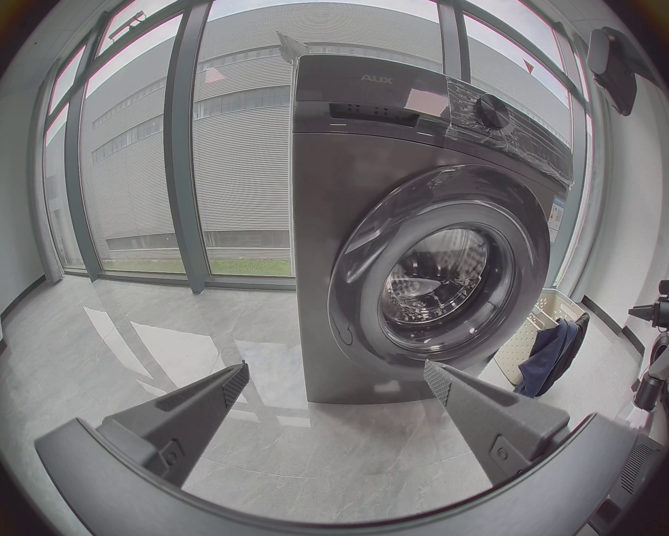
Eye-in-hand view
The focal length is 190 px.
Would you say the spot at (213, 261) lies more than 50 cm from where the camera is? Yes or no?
yes

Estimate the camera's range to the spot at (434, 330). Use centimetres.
It's about 43.6 cm away.

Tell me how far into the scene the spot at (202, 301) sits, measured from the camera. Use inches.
Maybe 39.1 in.

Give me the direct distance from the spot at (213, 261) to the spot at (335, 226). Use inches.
They're about 46.0 in apart.

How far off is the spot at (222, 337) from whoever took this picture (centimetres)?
I'd estimate 76.8 cm.

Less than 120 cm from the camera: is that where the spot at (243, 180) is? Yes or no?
yes

